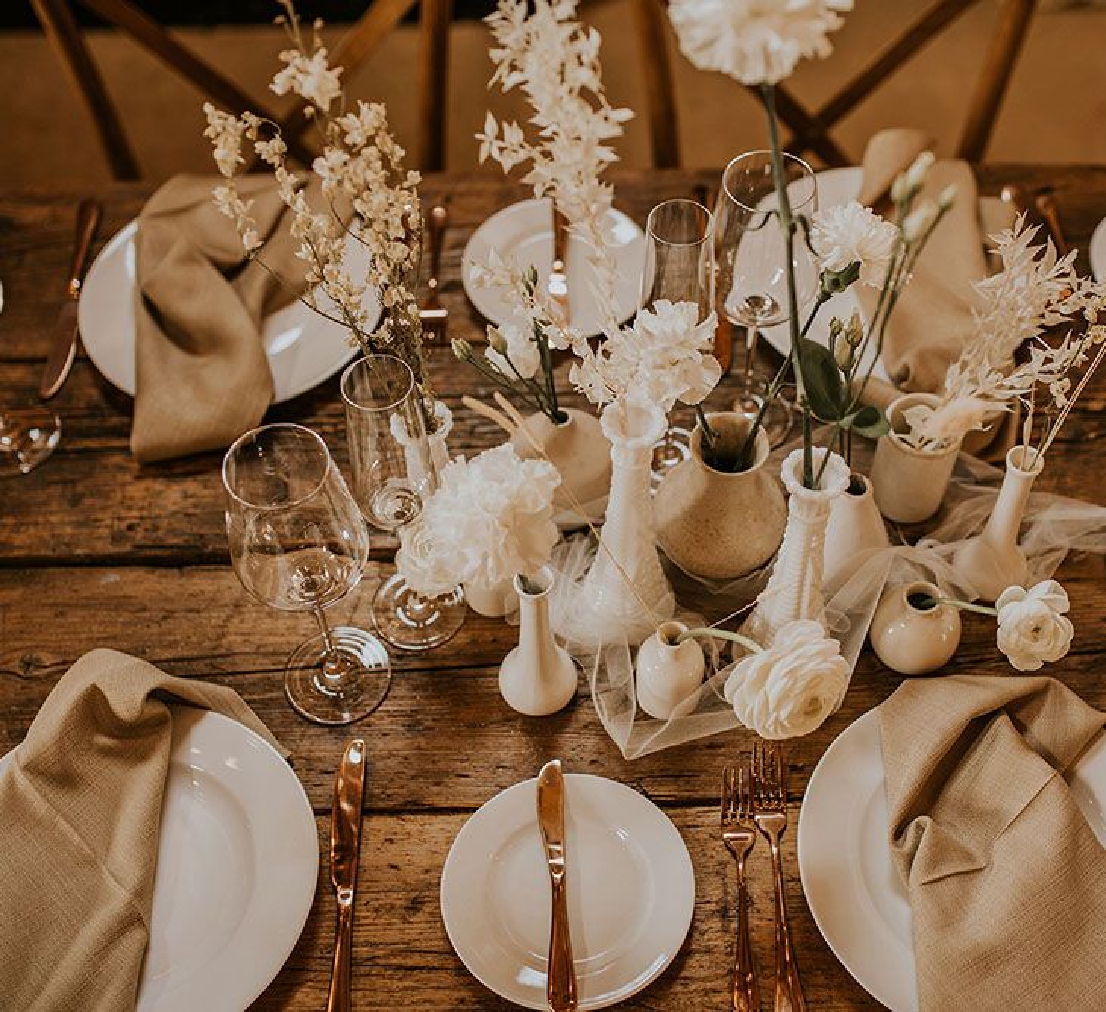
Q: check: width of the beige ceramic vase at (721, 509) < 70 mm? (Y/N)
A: N
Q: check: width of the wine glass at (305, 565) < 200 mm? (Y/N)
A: Y
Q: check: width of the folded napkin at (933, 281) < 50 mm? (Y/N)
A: N
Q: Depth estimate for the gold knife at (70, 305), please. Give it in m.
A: 1.565
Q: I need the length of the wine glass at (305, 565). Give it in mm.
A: 220
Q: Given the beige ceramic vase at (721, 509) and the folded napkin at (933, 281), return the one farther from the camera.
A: folded napkin
